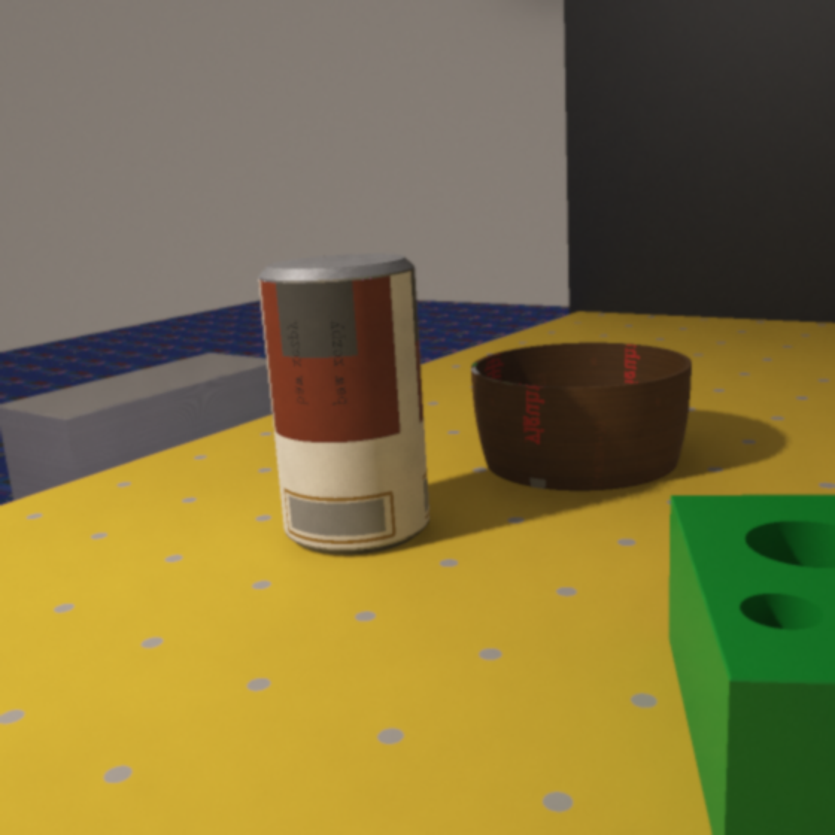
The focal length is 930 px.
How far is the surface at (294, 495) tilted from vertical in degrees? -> 0 degrees
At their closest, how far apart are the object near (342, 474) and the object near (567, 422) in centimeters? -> 5.4 cm
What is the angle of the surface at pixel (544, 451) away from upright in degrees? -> 8 degrees
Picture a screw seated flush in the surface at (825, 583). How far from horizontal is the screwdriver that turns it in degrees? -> 90 degrees
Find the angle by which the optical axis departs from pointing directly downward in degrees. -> 75 degrees
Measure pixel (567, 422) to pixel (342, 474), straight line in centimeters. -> 12.1 cm
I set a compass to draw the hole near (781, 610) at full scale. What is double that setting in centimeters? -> 1.9 cm
